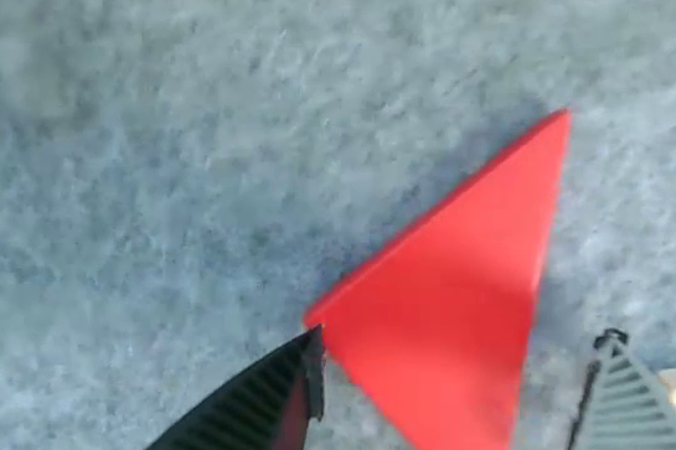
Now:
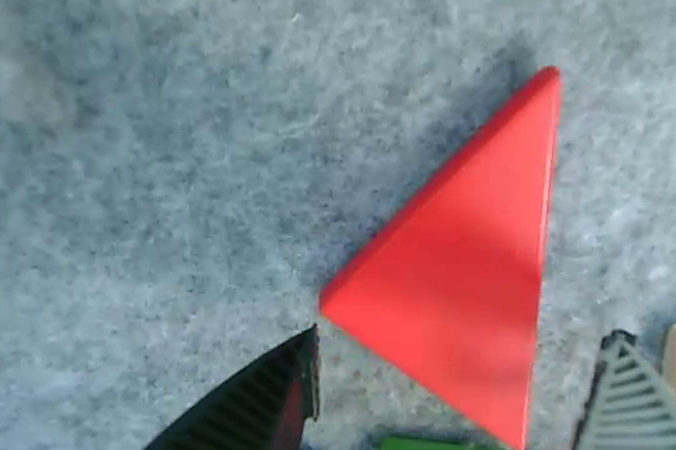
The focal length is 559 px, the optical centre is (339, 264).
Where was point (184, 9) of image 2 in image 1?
[184, 22]
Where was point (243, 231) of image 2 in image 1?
[219, 241]
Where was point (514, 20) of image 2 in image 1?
[482, 46]
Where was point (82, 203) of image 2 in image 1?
[67, 204]
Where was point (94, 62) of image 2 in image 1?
[98, 68]
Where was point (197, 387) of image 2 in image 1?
[157, 418]
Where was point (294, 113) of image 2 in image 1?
[275, 123]
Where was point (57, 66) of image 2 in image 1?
[64, 70]
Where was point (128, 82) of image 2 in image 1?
[125, 88]
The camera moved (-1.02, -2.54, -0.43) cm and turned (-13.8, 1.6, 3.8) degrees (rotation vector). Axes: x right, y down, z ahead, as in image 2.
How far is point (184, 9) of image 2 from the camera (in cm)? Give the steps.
In image 1: (184, 22)
Lens distortion: small
Corrected for the turn = (184, 22) rotated by (13.8, -1.6, -3.8) degrees = (119, -150)
Disparity in y = -150 − 9 = -159 px
Pixels from centre = -150 − 264 = -414 px
Depth = (focal length × move down − pixels from centre × move ahead) / disparity = (559 × (-2.54) − (-414) × (-0.43)) / (-159) = (-1419.86 − 178.02) / (-159) = -1597.88 / (-159) = 10.0 cm
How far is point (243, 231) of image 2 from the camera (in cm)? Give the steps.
In image 1: (219, 241)
Lens distortion: small
Corrected for the turn = (219, 241) rotated by (13.8, -1.6, -3.8) degrees = (192, 111)
Disparity in y = 111 − 231 = -120 px
Pixels from centre = 111 − 264 = -153 px
Depth = (focal length × move down − pixels from centre × move ahead) / disparity = (559 × (-2.54) − (-153) × (-0.43)) / (-120) = (-1419.86 − 65.79) / (-120) = -1485.65 / (-120) = 12.4 cm
